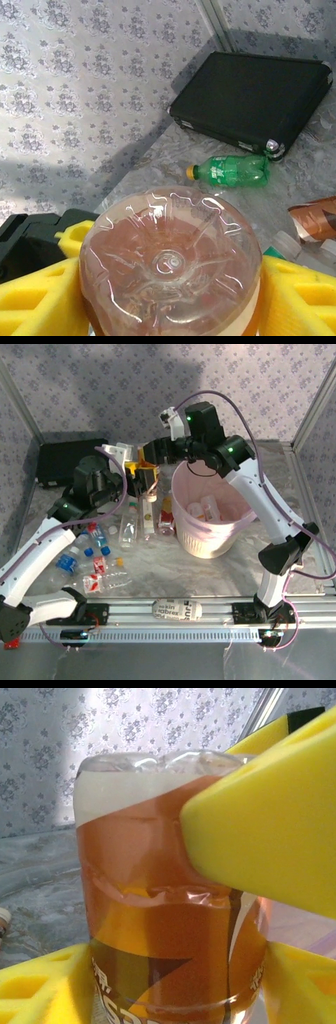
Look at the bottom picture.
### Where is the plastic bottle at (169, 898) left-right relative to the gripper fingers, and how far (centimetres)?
left 0.2 centimeters

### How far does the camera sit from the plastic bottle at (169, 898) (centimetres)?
roughly 6.5 centimeters

